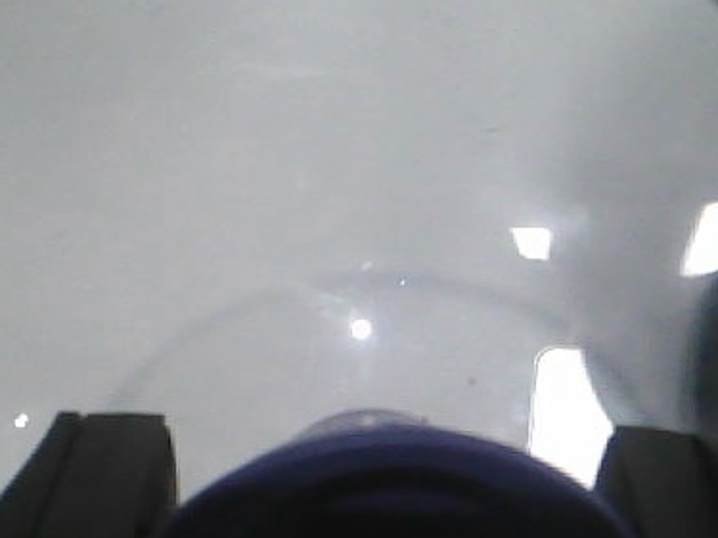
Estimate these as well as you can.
The estimated depth of the spot at pixel x=648, y=73 from the camera is 10.2 inches.
The spot at pixel x=140, y=215 appears at a camera distance of 9.9 inches.
The spot at pixel x=705, y=112 appears at a camera distance of 10.3 inches.
The range from the camera to the spot at pixel x=79, y=56 is 9.6 inches.
Of the spot at pixel x=213, y=454 and the spot at pixel x=441, y=450, nearest the camera position is the spot at pixel x=441, y=450.
